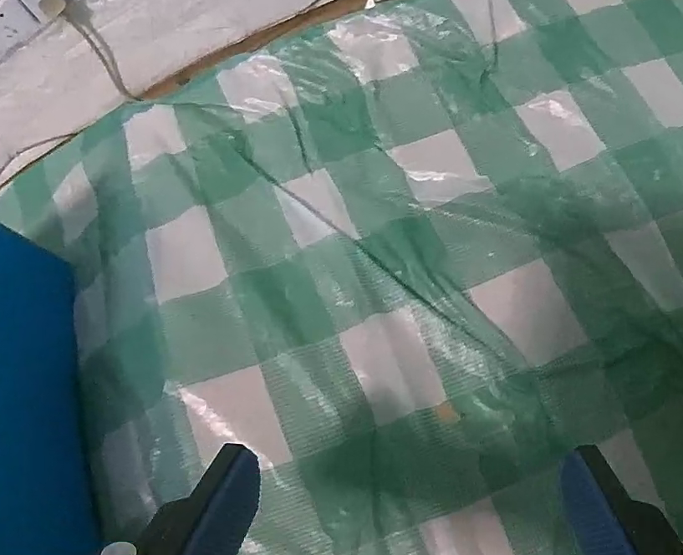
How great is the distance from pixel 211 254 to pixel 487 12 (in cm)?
15.8

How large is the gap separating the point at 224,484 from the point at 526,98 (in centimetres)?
18.3

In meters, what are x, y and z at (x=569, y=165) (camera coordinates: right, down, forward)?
(0.087, -0.045, 0.182)

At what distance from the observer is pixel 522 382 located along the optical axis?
159mm

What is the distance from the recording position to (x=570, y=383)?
15.6 cm

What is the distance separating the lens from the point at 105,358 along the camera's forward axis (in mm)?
191

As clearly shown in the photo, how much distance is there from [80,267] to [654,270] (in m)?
0.24

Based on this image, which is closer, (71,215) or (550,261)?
(550,261)

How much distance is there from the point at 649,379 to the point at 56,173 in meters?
0.29

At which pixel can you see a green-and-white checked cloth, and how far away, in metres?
[410,220], 0.187 metres

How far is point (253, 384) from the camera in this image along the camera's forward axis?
170 mm

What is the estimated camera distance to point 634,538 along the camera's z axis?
0.07 m

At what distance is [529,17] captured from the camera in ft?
0.66

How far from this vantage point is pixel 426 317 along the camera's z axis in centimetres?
17.3

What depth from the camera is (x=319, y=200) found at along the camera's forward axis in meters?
0.20

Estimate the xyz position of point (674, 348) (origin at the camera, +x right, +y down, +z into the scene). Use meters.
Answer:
(0.115, 0.023, 0.151)

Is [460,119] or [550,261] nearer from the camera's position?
[550,261]

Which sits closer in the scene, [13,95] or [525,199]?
[525,199]
